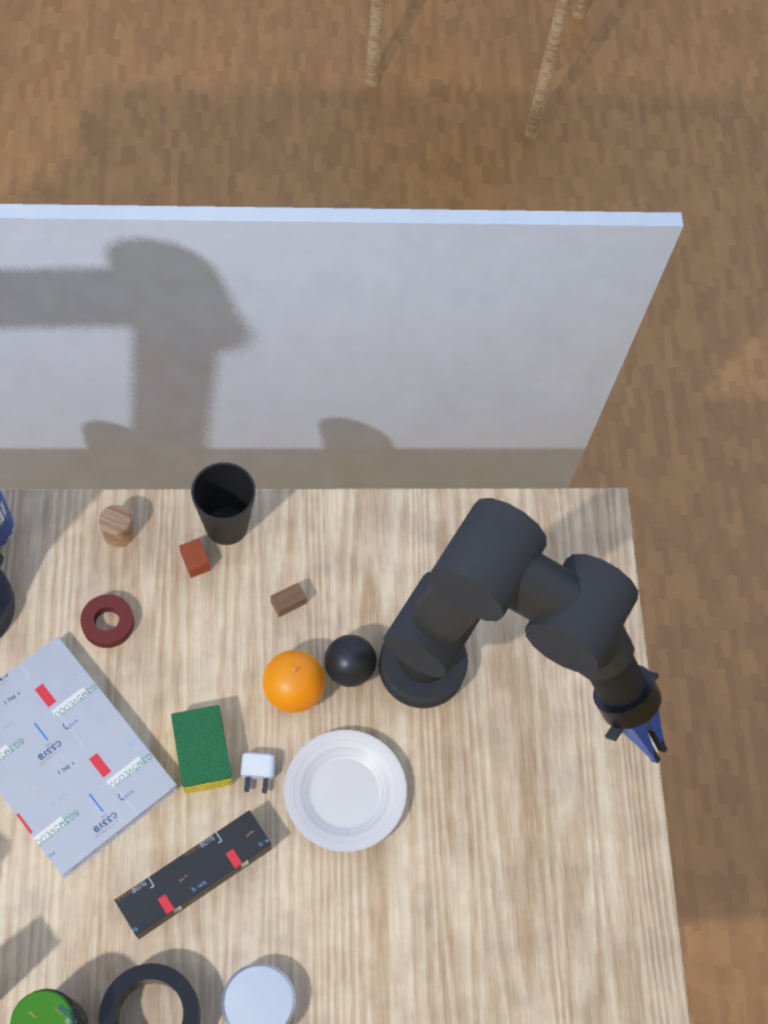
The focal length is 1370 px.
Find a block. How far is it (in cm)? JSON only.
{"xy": [195, 558], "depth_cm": 178.3}
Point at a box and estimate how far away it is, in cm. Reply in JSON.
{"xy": [193, 874], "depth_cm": 160.7}
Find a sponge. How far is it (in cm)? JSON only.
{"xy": [201, 749], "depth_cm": 166.7}
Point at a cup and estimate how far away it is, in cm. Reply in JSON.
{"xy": [224, 500], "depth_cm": 182.7}
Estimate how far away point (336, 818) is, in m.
1.68
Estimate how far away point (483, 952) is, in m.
1.63
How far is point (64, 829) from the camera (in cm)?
163.3
